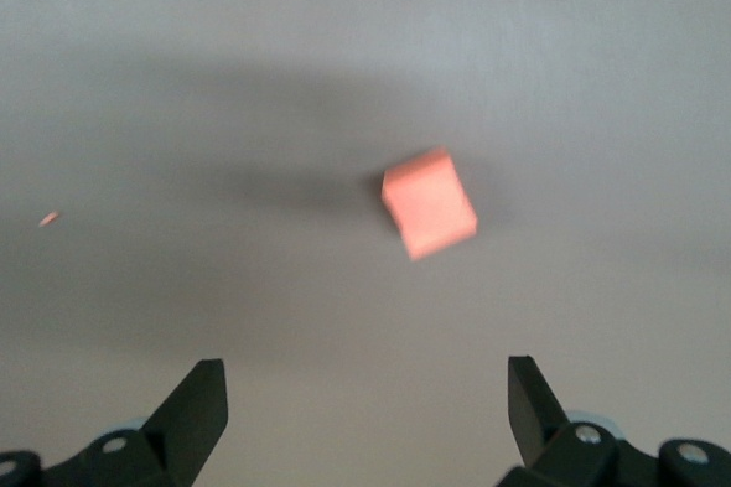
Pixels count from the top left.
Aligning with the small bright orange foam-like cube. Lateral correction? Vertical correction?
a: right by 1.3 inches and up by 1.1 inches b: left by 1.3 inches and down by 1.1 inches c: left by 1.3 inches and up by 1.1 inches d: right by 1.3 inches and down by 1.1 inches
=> a
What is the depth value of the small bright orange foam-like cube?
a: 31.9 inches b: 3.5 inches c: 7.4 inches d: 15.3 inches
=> d
